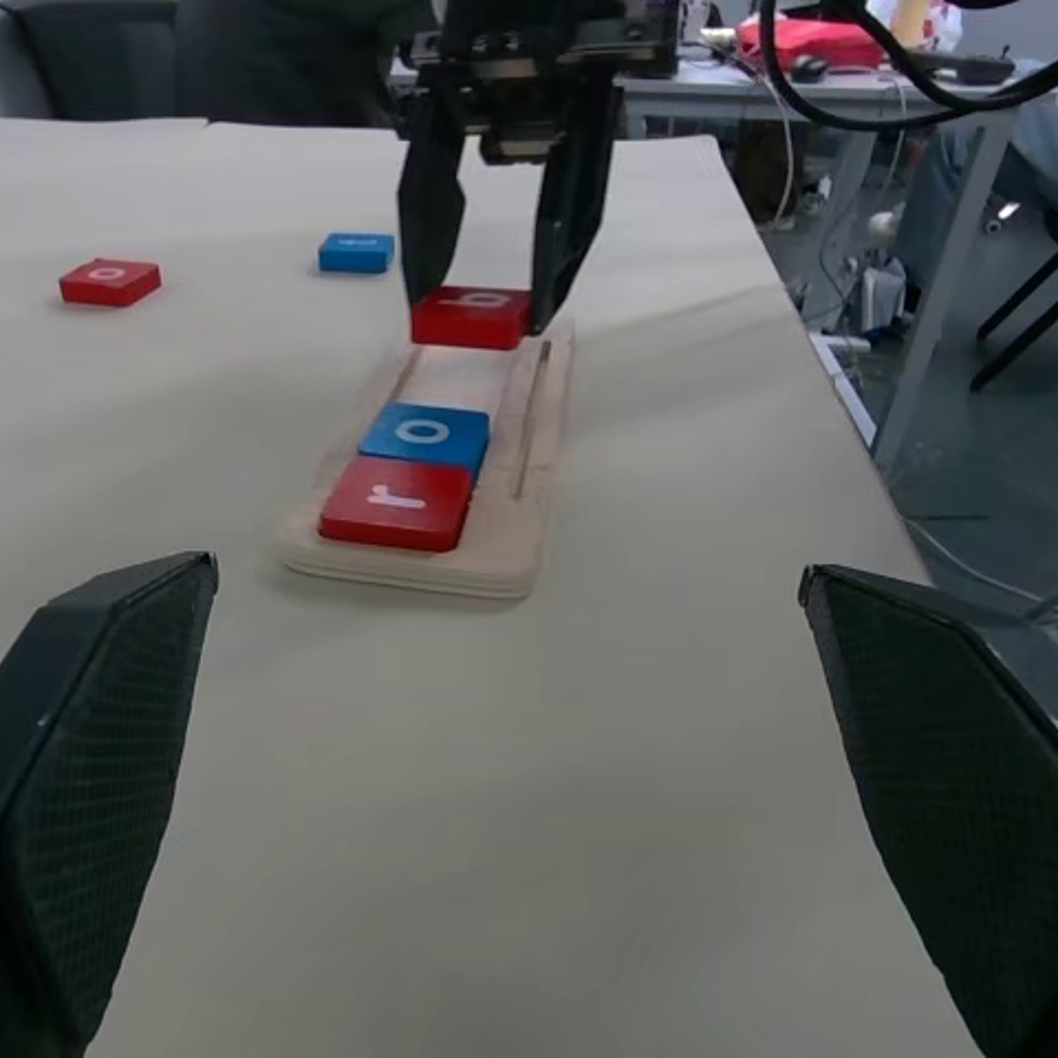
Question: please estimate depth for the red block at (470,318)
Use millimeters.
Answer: It's 248 mm away.

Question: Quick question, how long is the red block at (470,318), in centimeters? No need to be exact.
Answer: 3 cm or so.

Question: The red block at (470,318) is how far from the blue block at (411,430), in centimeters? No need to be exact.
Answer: Just about 4 cm.

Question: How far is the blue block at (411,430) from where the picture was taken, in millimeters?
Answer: It's 239 mm away.

